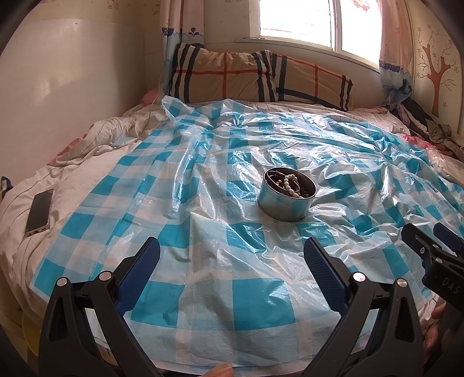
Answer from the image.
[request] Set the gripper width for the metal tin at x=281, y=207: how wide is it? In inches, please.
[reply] 3.5 in
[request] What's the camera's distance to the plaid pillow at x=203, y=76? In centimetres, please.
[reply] 86.3 cm
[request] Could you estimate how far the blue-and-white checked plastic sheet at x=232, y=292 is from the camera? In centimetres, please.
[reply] 15.7 cm
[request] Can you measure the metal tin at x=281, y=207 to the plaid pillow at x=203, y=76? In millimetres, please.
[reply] 916 mm
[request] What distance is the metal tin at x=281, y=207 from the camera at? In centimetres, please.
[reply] 27.8 cm
